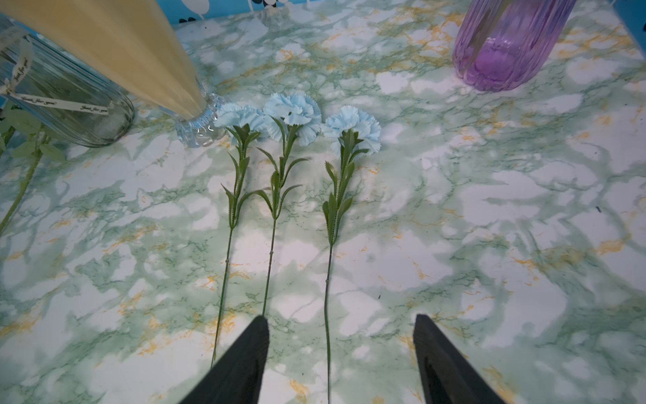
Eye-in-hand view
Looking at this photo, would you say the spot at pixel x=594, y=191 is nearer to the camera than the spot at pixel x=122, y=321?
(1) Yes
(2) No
1
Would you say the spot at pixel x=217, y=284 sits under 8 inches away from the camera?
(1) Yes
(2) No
2
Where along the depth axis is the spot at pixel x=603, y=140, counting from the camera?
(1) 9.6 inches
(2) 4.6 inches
1
